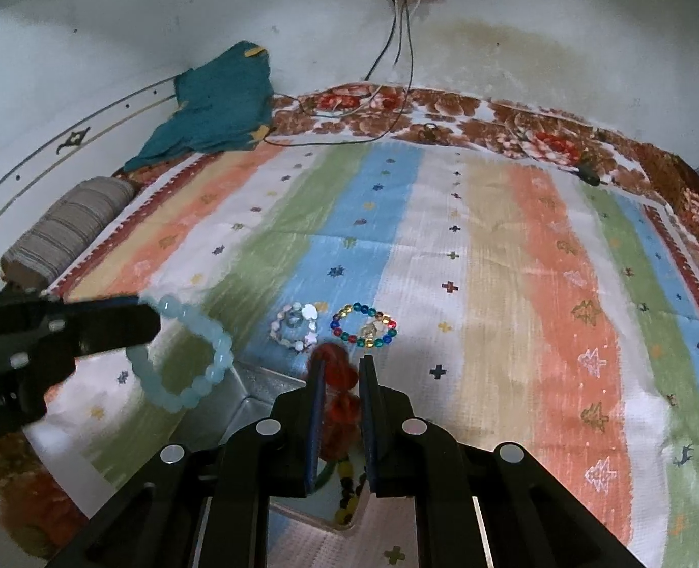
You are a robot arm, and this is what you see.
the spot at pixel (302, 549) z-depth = 16.8 cm
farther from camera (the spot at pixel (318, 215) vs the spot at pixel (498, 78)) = the spot at pixel (498, 78)
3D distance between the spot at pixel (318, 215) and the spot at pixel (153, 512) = 47.7 cm
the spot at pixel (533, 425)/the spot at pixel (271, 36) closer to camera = the spot at pixel (533, 425)
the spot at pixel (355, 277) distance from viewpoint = 38.8 cm
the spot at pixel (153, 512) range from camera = 4.2 cm
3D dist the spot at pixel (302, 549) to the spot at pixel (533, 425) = 22.7 cm
